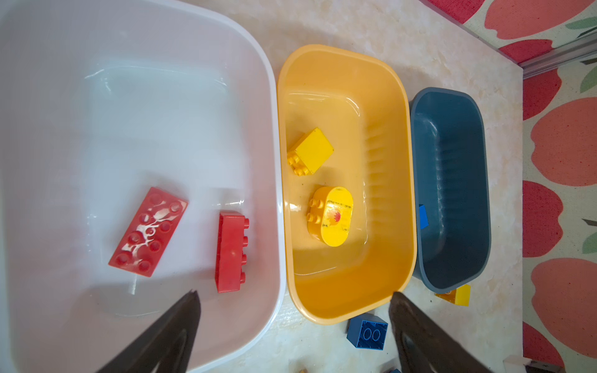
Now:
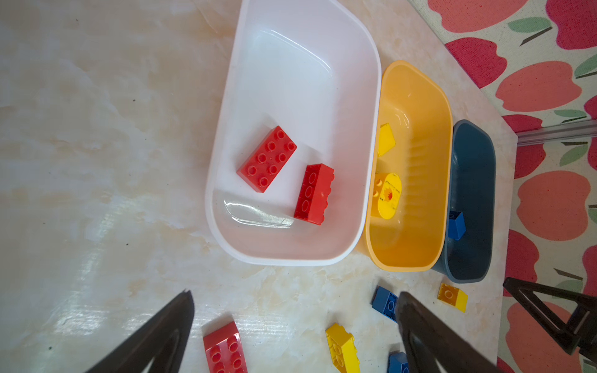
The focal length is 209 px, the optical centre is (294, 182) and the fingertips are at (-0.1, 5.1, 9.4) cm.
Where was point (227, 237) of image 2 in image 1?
out of view
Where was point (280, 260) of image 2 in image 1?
out of view
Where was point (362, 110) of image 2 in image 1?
[264, 130]
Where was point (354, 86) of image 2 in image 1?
[254, 97]
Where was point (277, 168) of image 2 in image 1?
[164, 240]
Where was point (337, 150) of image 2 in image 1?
[254, 182]
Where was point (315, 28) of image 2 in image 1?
[171, 40]
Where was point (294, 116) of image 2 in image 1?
[188, 158]
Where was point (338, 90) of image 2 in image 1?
[242, 103]
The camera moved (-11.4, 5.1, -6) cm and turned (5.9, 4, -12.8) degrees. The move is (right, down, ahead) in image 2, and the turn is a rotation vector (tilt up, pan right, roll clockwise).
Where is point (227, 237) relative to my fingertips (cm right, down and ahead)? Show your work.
Match in image 1: out of view, so can't triangulate
Depth by eye ≈ 16.4 cm
Right of the camera ≈ -5.3 cm
Down from the camera ≈ 4.0 cm
From the fingertips = (right, down, depth) - fingertips = (-5.3, 4.0, 16.4) - (-0.1, 5.1, 9.4) = (-5.2, -1.1, 7.0) cm
Would closing now pinch that exact spot? no
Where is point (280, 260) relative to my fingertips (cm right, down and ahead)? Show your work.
Match in image 1: out of view, so can't triangulate
Depth by eye ≈ 17.6 cm
Right of the camera ≈ -1.1 cm
Down from the camera ≈ 6.1 cm
From the fingertips = (right, down, depth) - fingertips = (-1.1, 6.1, 17.6) - (-0.1, 5.1, 9.4) = (-1.0, 1.0, 8.2) cm
Would closing now pinch that exact spot? no
